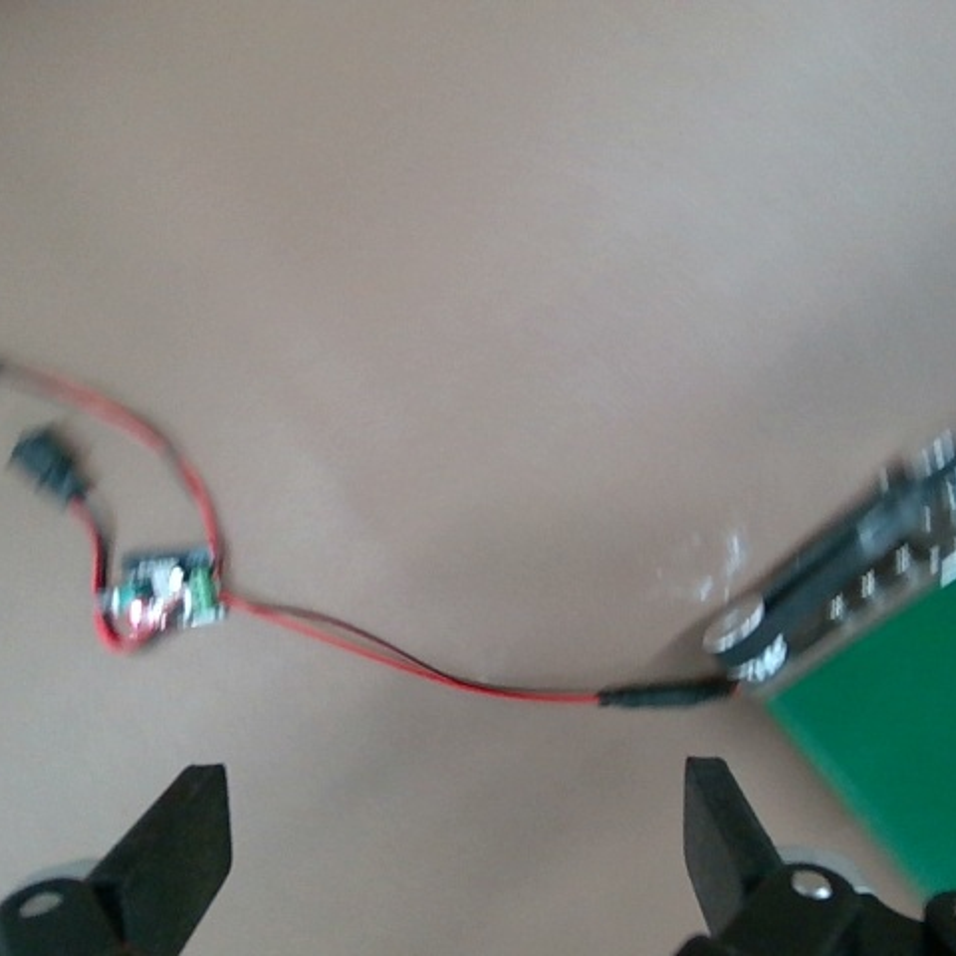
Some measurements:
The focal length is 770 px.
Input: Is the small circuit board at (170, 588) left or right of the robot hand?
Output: left
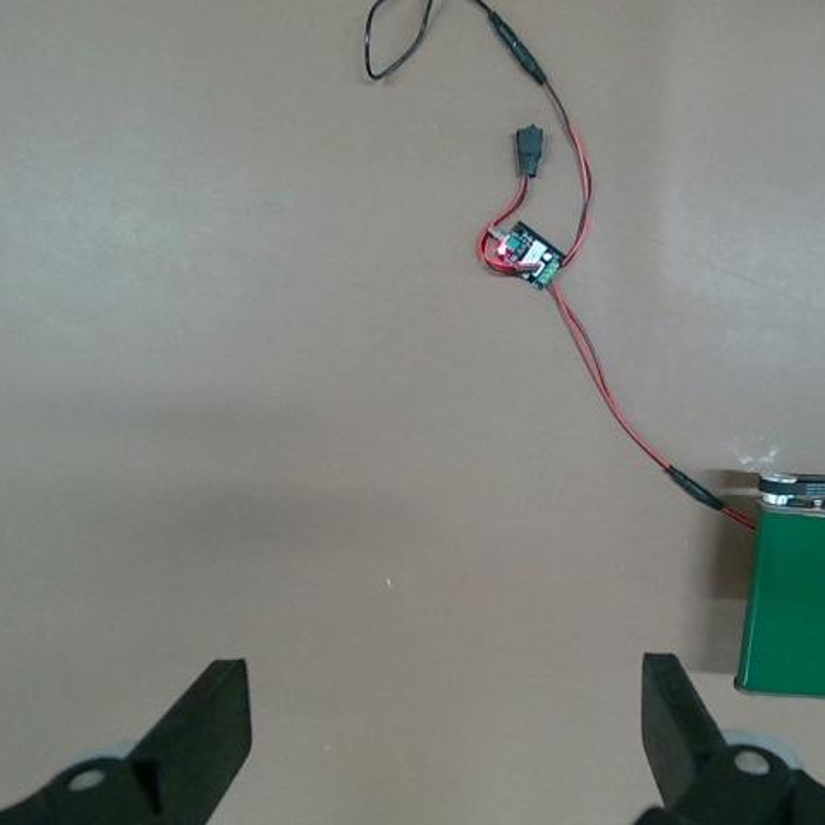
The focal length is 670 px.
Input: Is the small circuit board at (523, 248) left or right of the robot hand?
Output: right
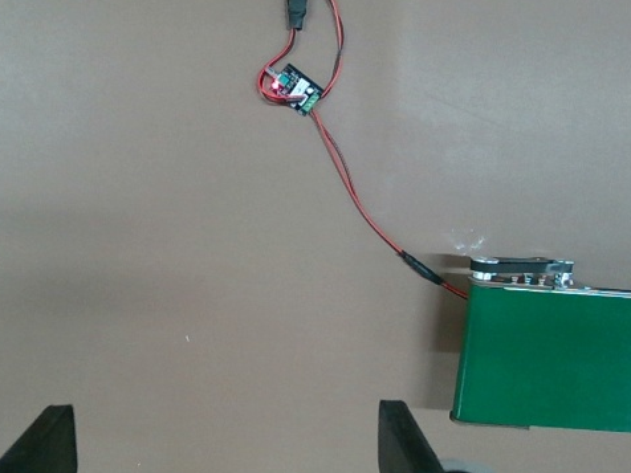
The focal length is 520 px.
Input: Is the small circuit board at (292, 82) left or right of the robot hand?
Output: right
